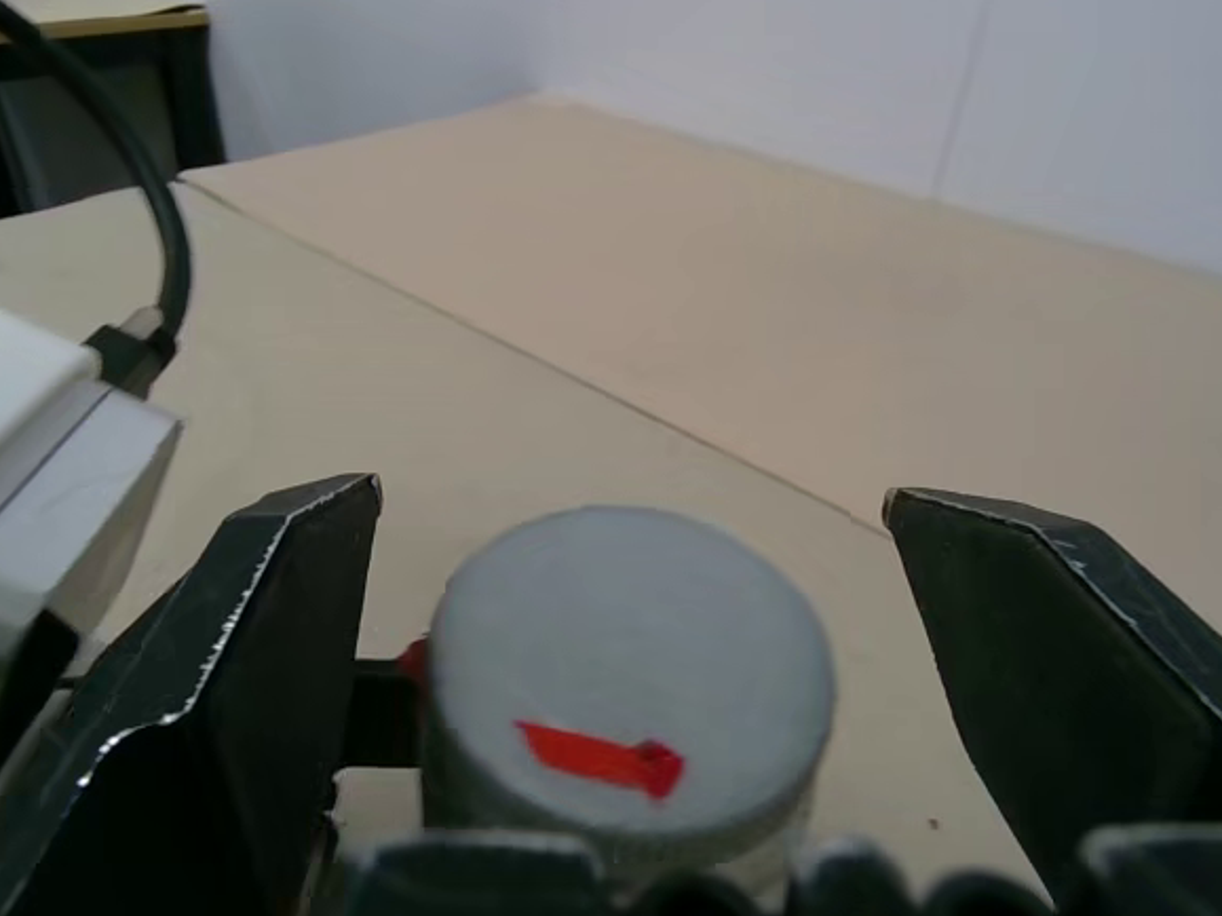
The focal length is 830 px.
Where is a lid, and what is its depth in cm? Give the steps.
Position in the image: (625, 710)
Endpoints: (427, 638), (823, 749)
Size in pixels = sqrt((823 - 427)^2 + (749 - 638)^2) = 411 px
Real size ≈ 4.5 cm
Depth = focal length * real size / size in pixels = 830 * 4.5 / 411 = 9.1 cm
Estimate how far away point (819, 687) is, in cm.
9.3
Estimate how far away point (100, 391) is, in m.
0.11
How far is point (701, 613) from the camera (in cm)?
9.6
